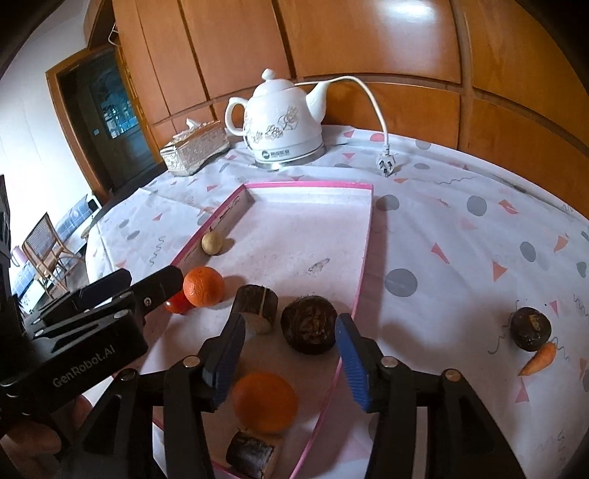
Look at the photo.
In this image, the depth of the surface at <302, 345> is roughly 14.3cm.
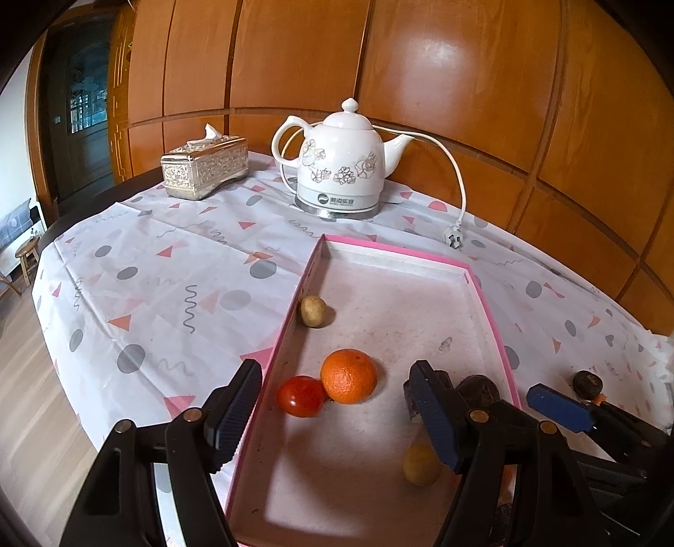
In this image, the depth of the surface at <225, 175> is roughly 45.5cm.
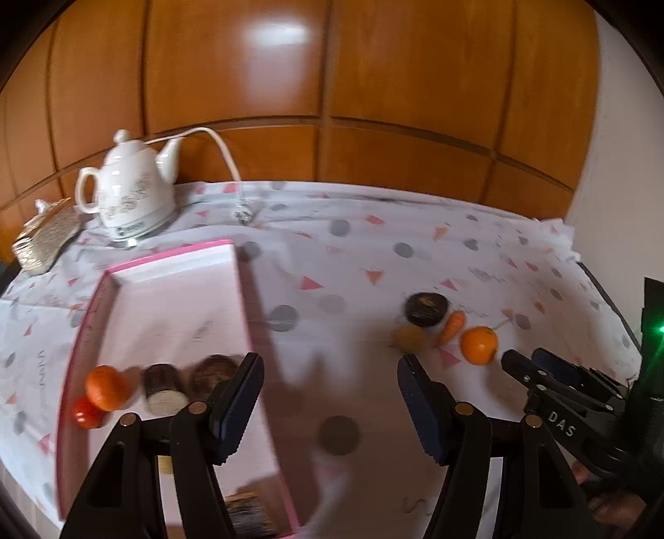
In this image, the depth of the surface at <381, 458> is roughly 14.6cm.
